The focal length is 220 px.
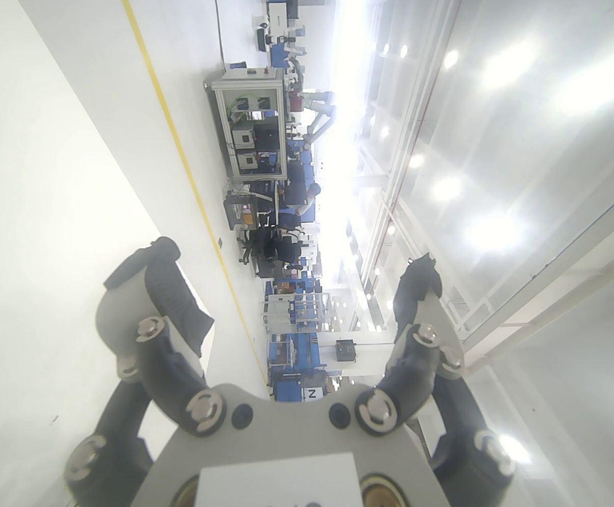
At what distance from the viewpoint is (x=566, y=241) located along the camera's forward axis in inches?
117.18

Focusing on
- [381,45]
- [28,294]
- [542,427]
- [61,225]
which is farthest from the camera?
[381,45]

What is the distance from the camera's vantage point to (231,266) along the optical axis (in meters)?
3.263

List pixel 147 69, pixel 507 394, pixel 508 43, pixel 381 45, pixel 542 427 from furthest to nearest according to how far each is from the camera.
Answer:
pixel 381 45
pixel 507 394
pixel 542 427
pixel 508 43
pixel 147 69

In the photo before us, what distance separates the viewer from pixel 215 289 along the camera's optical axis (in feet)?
8.725

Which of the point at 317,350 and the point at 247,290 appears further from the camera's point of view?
the point at 317,350

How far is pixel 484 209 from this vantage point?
12.619 ft

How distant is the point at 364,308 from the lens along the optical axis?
685.3 centimetres

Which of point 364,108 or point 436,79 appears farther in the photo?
point 364,108

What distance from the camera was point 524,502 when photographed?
3.444 metres

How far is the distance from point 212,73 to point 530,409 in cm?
639.8

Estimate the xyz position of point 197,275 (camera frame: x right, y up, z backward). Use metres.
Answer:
(-1.109, -0.225, -2.231)

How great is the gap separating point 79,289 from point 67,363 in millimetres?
108

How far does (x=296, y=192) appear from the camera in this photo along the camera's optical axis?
11.873ft

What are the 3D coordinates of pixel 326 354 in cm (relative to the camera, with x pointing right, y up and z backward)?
(50.4, -268.6, -602.9)

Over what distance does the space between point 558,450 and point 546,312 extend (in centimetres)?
179.6

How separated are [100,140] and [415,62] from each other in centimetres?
556.7

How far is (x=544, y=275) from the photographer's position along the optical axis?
327.2 centimetres

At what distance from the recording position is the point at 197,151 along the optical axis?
7.303ft

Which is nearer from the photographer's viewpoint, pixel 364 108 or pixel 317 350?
pixel 364 108

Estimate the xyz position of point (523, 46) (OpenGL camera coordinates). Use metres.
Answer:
(2.618, 2.512, -2.892)

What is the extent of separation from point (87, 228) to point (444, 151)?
5193mm

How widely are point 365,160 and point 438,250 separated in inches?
111.15
